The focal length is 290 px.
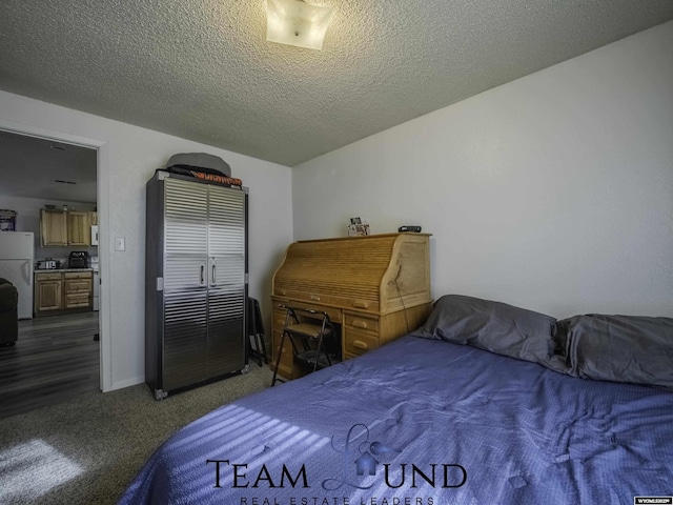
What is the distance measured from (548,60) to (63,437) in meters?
4.08

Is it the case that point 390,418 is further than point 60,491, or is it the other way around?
point 60,491

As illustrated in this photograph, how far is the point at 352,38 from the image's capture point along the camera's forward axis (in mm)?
1679

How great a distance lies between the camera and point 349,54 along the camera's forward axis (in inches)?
71.1

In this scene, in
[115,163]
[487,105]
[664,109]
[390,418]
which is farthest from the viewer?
[115,163]

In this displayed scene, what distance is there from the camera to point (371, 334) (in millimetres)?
2168

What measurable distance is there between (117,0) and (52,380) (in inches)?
131

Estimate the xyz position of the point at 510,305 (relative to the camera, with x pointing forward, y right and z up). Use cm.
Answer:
(198, 119, -36)

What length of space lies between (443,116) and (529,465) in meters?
2.49

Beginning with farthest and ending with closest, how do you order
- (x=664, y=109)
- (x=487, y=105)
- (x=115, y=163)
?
(x=115, y=163) > (x=487, y=105) > (x=664, y=109)

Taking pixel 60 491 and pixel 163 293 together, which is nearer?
pixel 60 491

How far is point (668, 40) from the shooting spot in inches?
63.6

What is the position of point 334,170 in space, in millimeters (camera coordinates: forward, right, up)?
(3475, -19, 976)

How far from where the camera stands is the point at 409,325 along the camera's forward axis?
2.35m

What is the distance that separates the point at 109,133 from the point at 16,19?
1215 millimetres

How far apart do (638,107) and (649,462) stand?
1885mm

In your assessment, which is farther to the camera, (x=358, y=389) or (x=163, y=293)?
(x=163, y=293)

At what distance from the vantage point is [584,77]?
187 centimetres

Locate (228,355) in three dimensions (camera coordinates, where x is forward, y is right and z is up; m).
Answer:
(2.88, -1.07, -1.02)

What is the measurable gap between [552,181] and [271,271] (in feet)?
10.2

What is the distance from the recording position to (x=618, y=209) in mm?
1752

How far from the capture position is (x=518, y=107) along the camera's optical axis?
213 centimetres

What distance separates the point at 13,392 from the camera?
256cm
